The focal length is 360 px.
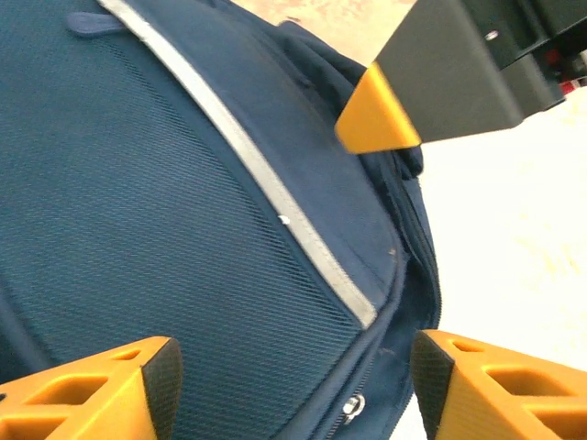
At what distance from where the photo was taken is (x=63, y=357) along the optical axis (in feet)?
0.384

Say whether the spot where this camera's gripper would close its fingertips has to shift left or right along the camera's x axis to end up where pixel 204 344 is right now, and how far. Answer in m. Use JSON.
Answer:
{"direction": "left", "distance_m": 0.033}

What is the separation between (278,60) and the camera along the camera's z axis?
0.204 m

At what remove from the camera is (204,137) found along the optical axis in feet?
0.520

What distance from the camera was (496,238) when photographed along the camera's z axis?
0.301 metres

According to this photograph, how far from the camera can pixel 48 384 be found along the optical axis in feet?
0.222

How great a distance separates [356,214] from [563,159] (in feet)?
1.040

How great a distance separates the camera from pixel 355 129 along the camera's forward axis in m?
0.141

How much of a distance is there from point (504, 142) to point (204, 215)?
324 millimetres

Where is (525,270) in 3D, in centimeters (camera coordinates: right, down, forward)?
(19.6, 4.2, 29.8)

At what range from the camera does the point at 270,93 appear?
179mm

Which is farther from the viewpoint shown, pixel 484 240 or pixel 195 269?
pixel 484 240

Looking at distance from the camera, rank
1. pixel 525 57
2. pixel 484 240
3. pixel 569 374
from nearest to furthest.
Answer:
pixel 569 374
pixel 525 57
pixel 484 240

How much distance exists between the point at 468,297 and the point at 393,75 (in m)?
0.210

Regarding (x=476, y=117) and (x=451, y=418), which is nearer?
(x=451, y=418)

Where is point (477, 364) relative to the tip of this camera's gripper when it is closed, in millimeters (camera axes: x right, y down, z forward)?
(35, -6, -23)

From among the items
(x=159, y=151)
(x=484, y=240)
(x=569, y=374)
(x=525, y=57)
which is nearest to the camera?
(x=569, y=374)

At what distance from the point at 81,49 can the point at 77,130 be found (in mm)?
43

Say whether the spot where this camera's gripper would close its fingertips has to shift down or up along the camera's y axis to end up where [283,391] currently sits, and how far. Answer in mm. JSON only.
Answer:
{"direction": "down", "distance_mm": 29}

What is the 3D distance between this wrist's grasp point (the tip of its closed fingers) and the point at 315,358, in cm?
5.2

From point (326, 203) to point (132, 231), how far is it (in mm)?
83

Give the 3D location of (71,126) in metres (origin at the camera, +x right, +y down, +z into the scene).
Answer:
(-0.089, -0.038, 0.145)

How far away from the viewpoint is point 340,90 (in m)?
0.205

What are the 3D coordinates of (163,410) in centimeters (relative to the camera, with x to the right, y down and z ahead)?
(-3.0, 4.5, 8.4)

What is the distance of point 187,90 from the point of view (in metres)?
0.162

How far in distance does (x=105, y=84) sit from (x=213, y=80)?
0.047 m

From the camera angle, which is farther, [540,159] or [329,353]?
[540,159]
